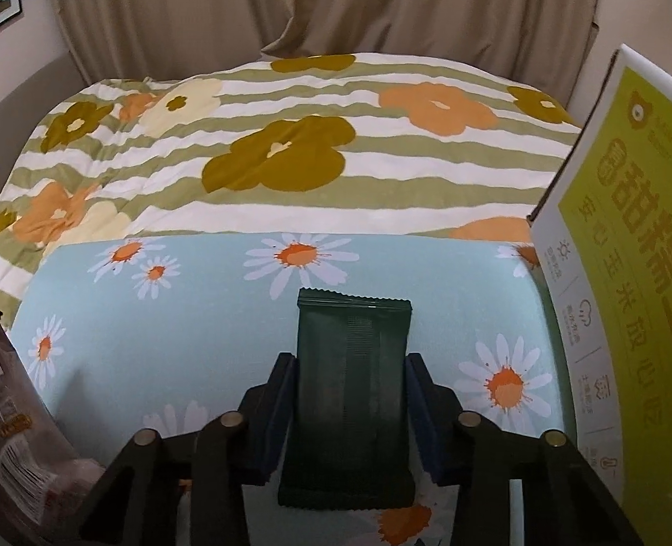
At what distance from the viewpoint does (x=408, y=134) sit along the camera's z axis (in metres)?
0.55

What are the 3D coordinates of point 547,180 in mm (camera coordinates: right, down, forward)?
(415, -189, 463)

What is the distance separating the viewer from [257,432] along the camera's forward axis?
0.239 ft

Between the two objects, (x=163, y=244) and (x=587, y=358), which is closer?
(x=587, y=358)

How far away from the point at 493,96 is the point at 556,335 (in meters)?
0.83

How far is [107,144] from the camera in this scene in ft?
2.11

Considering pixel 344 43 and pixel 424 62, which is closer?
pixel 424 62

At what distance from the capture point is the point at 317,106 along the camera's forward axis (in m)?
0.62

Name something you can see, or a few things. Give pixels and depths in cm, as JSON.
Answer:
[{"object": "dark green sachet", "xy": [352, 393], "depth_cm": 10.8}, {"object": "daisy-print bench", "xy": [191, 324], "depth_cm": 14.1}]

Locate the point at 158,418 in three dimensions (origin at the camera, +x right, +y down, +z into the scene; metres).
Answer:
(-0.087, 0.069, 0.113)

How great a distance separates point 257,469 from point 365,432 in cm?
5.1

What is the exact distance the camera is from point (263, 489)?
0.316 feet

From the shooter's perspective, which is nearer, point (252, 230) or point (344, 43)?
point (252, 230)

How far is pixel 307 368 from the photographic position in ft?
0.38

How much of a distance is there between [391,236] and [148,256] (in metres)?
0.16

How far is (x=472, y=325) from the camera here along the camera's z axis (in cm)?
13.1

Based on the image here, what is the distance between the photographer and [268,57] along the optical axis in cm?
90.8

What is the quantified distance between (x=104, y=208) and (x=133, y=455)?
618 mm
